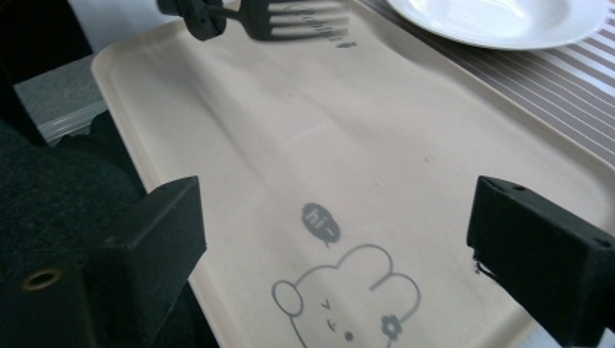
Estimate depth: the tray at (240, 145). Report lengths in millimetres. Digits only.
245
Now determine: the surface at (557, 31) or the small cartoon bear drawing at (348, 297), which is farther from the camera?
surface at (557, 31)
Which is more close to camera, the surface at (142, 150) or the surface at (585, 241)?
surface at (585, 241)
